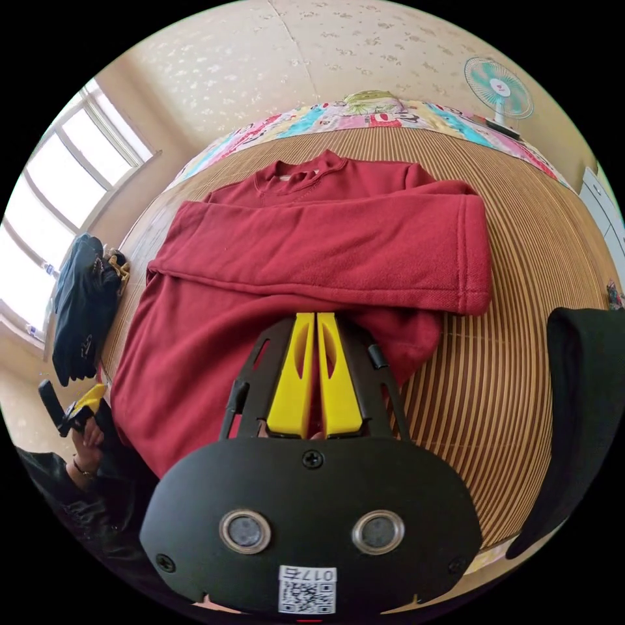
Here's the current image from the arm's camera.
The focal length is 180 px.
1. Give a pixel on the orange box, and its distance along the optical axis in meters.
I can't spot any orange box.
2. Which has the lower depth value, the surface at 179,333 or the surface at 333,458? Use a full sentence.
Of the two, the surface at 179,333 and the surface at 333,458, the one nearest the camera is the surface at 333,458.
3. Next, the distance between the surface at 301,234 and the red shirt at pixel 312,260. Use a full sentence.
The vector from the surface at 301,234 to the red shirt at pixel 312,260 has a length of 0.048 m.
